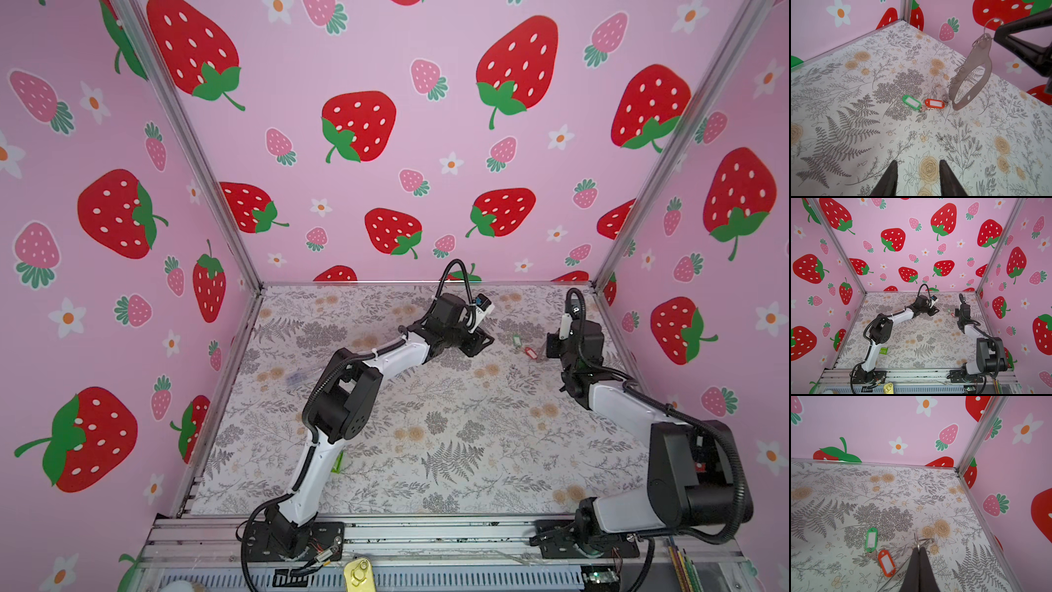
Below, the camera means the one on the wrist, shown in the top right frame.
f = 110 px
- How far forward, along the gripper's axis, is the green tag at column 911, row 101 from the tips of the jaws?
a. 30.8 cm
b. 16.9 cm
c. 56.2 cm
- b.
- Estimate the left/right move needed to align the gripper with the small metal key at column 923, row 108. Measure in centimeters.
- 1.2 cm to the right
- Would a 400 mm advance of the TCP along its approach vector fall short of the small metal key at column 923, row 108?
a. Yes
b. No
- b.
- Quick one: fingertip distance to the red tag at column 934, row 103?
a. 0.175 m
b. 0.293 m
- a.
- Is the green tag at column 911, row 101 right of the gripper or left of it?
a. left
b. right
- a.
